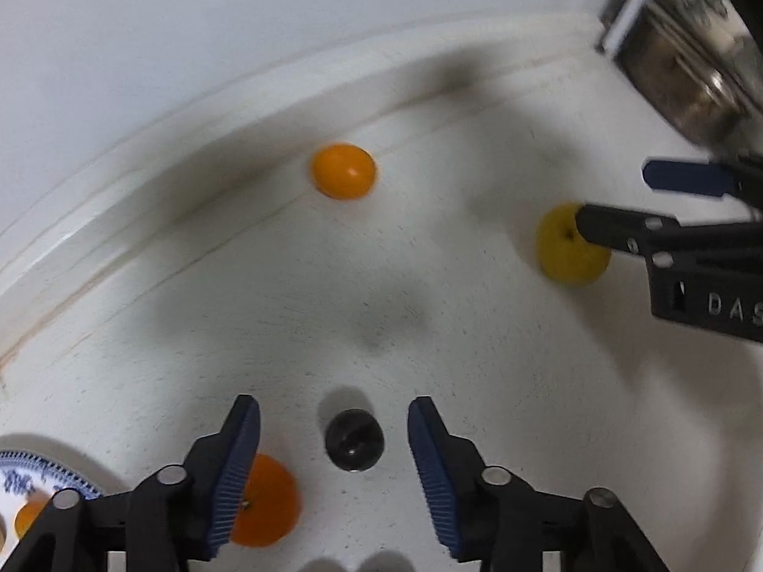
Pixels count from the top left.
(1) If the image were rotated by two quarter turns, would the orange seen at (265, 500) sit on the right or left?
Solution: Right.
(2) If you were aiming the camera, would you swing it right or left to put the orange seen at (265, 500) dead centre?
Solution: Left.
